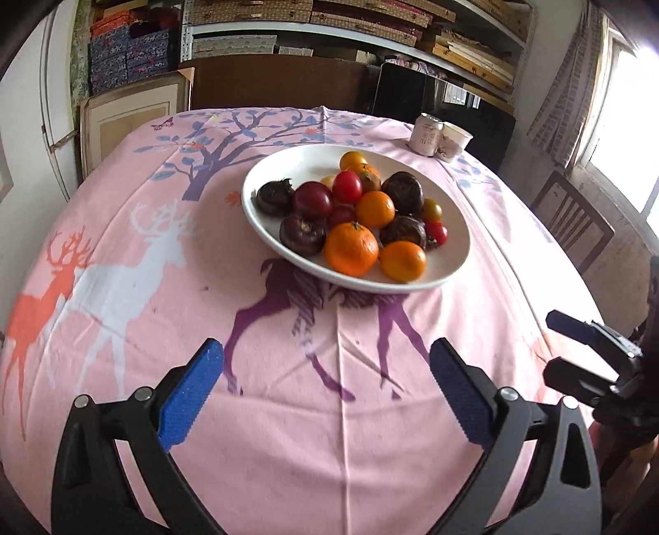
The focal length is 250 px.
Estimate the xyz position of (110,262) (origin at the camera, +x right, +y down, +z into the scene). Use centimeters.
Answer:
(-21.2, -0.9, 18.2)

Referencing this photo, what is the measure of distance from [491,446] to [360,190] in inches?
8.89

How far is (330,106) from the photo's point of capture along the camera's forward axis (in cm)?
103.5

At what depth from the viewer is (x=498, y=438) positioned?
0.044 m

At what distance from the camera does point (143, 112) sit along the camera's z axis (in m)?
0.767

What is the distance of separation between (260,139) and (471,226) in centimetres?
38.6

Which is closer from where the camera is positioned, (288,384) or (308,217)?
(288,384)

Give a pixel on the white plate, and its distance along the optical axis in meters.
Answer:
(457, 264), 0.225 meters

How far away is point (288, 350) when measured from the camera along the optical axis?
0.572 ft

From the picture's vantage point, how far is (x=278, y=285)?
0.685ft

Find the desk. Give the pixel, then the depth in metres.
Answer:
(143,288), 0.178 metres

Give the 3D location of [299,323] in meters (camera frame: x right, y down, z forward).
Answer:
(-0.020, 0.040, 0.190)

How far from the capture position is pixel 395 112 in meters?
1.027

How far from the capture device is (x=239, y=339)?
0.566ft

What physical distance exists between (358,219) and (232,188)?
0.164 meters

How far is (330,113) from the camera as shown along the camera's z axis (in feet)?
1.876

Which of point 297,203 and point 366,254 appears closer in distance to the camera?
point 366,254

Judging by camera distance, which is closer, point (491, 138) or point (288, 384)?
point (288, 384)

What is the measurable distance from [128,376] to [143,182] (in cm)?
26.8
